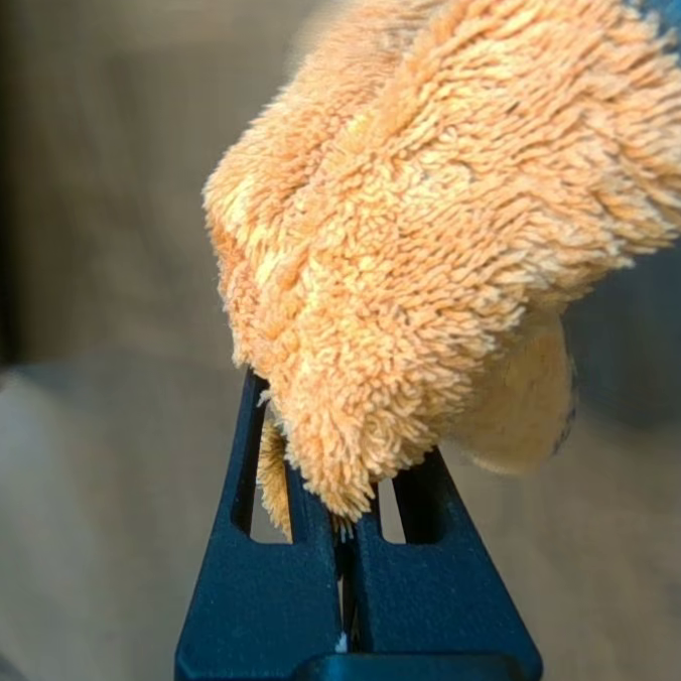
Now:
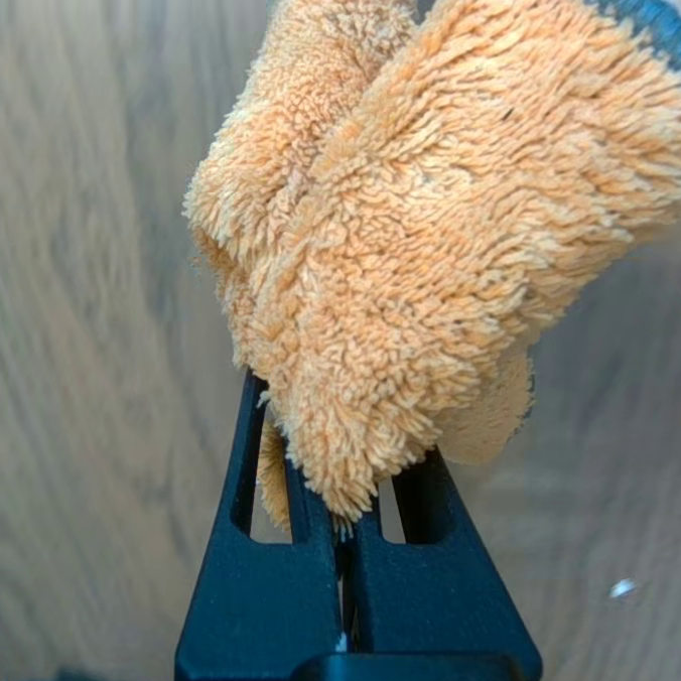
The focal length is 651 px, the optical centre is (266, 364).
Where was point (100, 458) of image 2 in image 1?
[618, 533]
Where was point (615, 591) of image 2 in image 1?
out of view
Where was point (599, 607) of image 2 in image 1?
out of view
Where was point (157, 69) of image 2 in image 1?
out of view
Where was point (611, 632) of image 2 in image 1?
out of view
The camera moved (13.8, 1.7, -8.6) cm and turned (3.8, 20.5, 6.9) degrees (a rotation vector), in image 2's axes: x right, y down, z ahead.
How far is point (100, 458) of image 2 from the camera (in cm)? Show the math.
Same point in image 1: (618, 533)
Lens distortion: small
With the camera's turn undone = (618, 533) rotated by (-3.8, -20.5, -6.9) degrees = (378, 531)
Parallax in x = 378 - 100 = 278 px
Pixels from centre = 378 - 266 = 112 px
Depth = (focal length * move right - pixels from centre * move ahead) / parallax = (651 * 13.8 - 112 * (-8.6)) / 278 = (8983.8 - (-963.2)) / 278 = 9947 / 278 = 35.8 cm
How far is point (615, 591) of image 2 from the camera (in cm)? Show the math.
Same point in image 1: out of view, so can't triangulate
Depth by eye ≈ 29.3 cm
